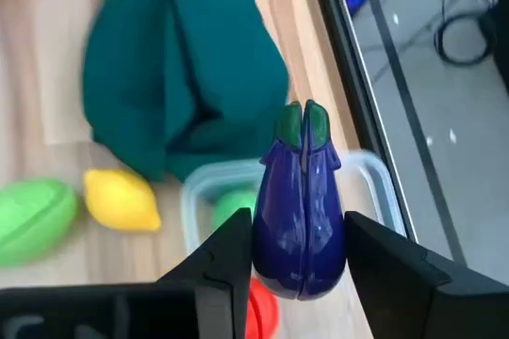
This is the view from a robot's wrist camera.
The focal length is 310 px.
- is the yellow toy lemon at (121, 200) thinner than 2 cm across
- nope
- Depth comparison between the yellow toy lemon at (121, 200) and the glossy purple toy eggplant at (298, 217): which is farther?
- The yellow toy lemon is farther.
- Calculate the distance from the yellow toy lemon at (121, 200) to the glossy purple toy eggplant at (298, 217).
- My estimate is 16.0 cm.
